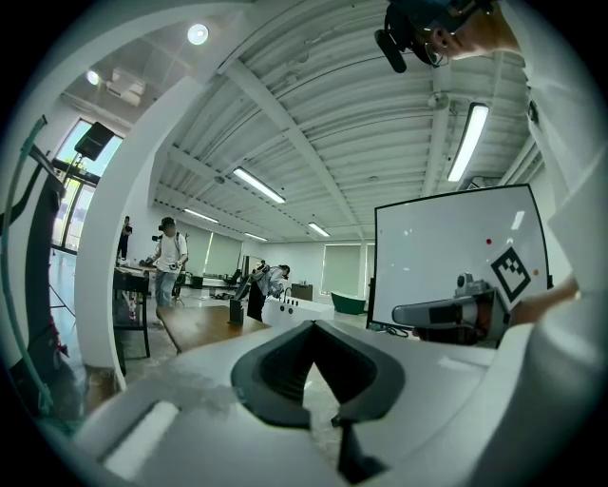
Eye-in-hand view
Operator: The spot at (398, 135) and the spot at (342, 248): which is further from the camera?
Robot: The spot at (342, 248).
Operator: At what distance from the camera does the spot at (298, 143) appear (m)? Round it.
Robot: 1.6 m.
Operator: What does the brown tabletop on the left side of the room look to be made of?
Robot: Wood
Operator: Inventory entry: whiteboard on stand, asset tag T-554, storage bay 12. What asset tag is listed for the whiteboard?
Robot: Asset tag T-554
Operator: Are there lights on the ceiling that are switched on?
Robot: Yes, several ceiling lights are on.
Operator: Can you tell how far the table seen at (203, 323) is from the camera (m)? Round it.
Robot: 0.7 m.
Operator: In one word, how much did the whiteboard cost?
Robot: Unknown; the photo can't tell its price.
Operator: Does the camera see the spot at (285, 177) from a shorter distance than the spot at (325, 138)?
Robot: No.
